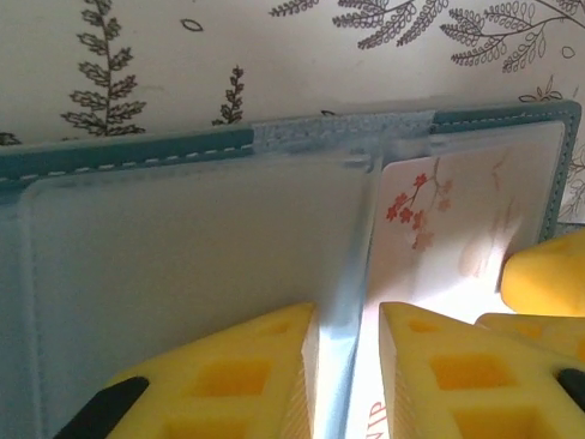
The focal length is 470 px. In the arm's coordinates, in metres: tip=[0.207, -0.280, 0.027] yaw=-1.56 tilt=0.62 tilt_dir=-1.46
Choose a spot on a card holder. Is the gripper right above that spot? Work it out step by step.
Card holder: pixel (104, 253)
Spot straight below the gripper: (338, 308)
Offset right in the image: about -0.039 m
Offset up in the image: about 0.027 m
Image right, in the arm's axes = (cos(yaw), sin(yaw)) = (cos(-1.56), sin(-1.56)) = (0.011, -1.000)
Image up, in the arm's axes = (-sin(yaw), cos(yaw)) = (1.000, 0.011)
Move = offset right * image right + offset up * image up = -0.039 * (0.011, -1.000) + 0.027 * (1.000, 0.011) = (0.027, 0.039) m
Target = tip + move = (0.207, -0.280) + (0.027, 0.039) = (0.234, -0.241) m
Distance to move = sqrt(0.027^2 + 0.039^2) = 0.047 m
Lined up (within 0.02 m)? 0.047 >= 0.02, so no
